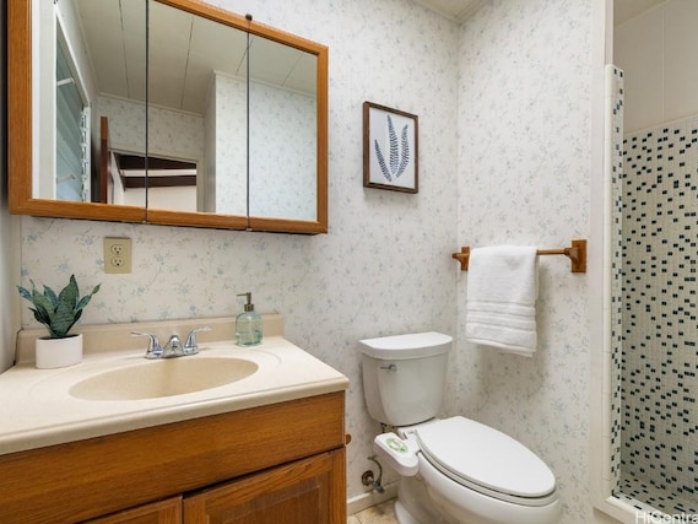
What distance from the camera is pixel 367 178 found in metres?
1.47

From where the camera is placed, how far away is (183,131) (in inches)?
42.7

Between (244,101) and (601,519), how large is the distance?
1.89 m

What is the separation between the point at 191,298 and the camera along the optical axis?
1142mm

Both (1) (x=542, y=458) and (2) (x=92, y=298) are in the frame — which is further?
(1) (x=542, y=458)

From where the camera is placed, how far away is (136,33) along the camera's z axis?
1020 mm

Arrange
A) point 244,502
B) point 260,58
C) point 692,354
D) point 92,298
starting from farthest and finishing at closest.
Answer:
point 692,354 → point 260,58 → point 92,298 → point 244,502

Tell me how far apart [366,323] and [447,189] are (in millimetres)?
803

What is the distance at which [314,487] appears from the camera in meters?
0.77

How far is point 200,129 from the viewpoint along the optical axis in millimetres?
1109

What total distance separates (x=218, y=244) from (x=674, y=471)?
7.04 ft

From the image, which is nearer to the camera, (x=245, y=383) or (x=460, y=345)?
(x=245, y=383)

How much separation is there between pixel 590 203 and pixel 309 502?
1.30 meters

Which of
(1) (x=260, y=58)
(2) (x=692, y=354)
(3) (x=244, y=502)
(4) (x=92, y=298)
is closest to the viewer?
(3) (x=244, y=502)

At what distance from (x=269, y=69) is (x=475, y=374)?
1584 mm

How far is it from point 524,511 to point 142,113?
1.56m

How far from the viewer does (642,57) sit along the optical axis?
1666 mm

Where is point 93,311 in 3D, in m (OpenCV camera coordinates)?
(-0.77, 0.15, 1.02)

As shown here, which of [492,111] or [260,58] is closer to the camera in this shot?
[260,58]

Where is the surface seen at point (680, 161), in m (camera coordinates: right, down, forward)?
(1.48, -0.45, 1.55)

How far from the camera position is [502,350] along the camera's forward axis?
1.50 m

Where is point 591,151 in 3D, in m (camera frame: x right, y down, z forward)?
(0.87, -0.39, 1.23)

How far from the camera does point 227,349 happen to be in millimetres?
1066
